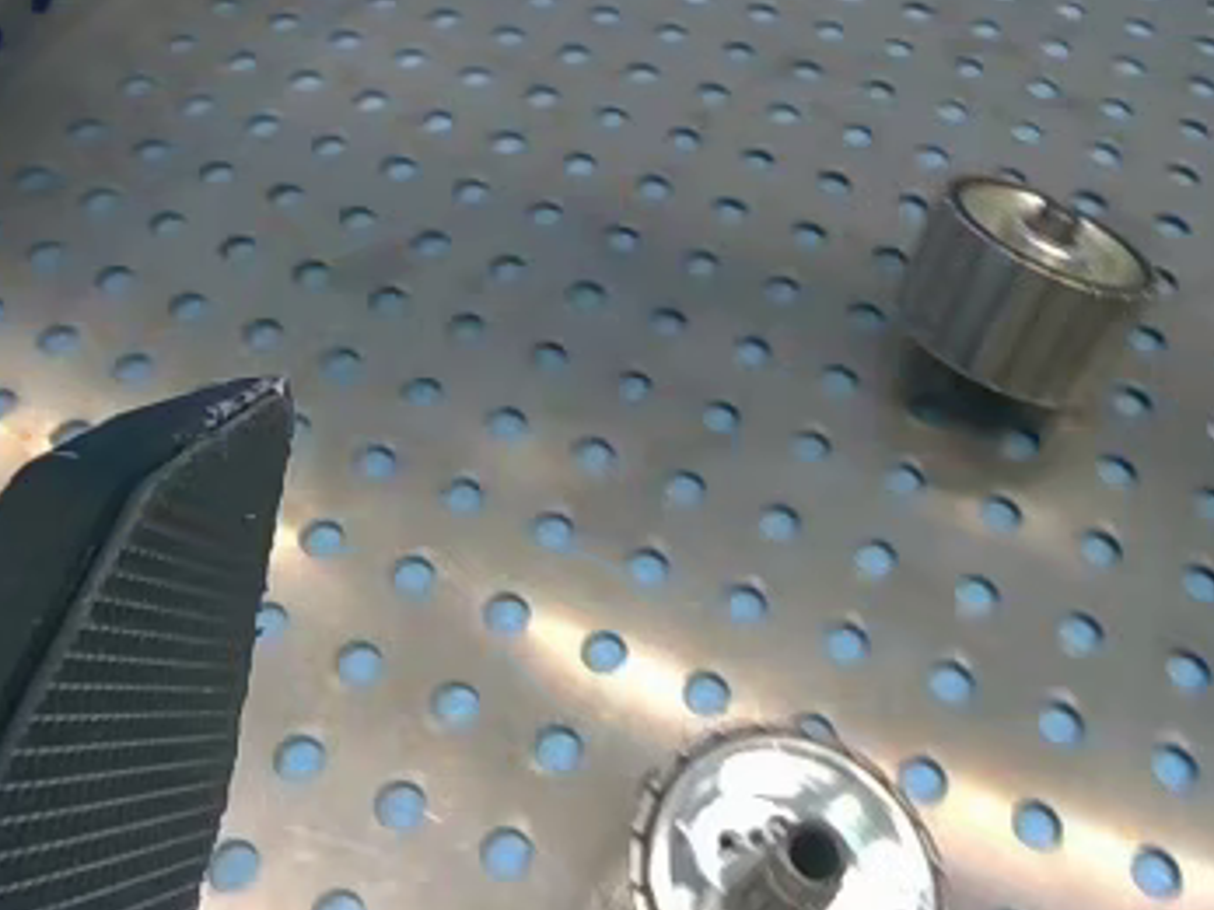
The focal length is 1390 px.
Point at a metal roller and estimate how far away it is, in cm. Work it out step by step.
Position in the image: (1019, 292)
Endpoints: (917, 241), (1111, 338)
Size in the image = sqrt((1111 - 917)^2 + (338 - 241)^2) = 217 px
Physical size: about 3.7 cm
Depth = focal length * physical size / size in the image = 1390 * 3.7 / 217 = 23.7 cm
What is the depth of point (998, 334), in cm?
24.2
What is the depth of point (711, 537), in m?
0.235
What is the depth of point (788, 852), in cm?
16.2
